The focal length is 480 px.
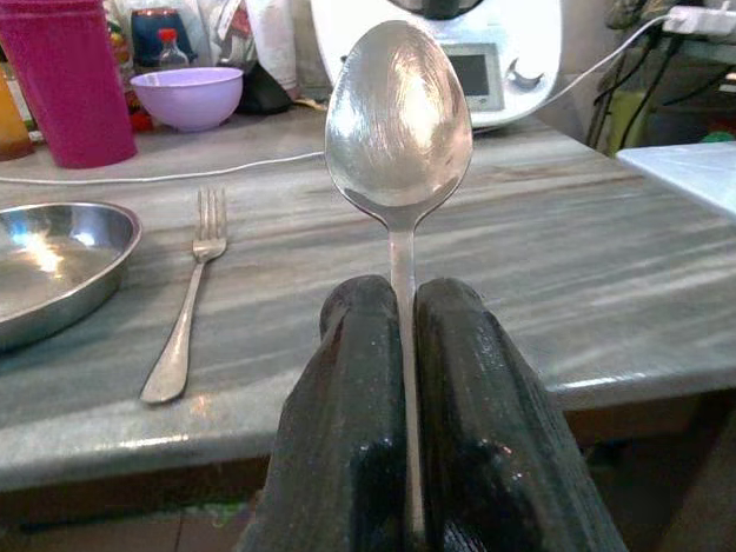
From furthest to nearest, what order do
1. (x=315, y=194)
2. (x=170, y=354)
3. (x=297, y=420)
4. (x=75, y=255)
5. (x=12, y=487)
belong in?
(x=315, y=194)
(x=75, y=255)
(x=170, y=354)
(x=12, y=487)
(x=297, y=420)

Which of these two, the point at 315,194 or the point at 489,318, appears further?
the point at 315,194

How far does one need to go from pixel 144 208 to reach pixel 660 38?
70.4cm

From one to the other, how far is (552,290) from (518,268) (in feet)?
0.094

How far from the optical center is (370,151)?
121 mm

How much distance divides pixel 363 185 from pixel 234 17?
0.674 meters

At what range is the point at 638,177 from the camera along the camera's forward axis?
438mm

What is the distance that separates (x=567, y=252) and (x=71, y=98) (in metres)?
0.482

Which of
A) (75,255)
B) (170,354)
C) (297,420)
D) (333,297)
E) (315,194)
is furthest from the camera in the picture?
(315,194)

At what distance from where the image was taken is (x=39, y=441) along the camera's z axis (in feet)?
0.655

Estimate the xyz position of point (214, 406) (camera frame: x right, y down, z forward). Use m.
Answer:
(-0.068, 0.058, 0.212)

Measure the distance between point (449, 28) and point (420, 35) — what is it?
0.488 metres

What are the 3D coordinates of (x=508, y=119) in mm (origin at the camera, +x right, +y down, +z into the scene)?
(159, -178, 539)

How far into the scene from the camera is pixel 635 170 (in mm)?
493

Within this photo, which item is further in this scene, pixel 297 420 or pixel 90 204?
pixel 90 204

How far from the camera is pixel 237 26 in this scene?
678 millimetres

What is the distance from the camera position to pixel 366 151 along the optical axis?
0.122 meters

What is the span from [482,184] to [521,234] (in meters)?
0.104

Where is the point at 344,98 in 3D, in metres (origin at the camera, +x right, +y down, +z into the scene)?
(-0.006, -0.046, 0.124)

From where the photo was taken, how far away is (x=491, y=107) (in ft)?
1.767

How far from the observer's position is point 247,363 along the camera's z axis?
236mm

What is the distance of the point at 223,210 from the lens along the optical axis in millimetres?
394

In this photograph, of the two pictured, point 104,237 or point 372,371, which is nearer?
point 372,371
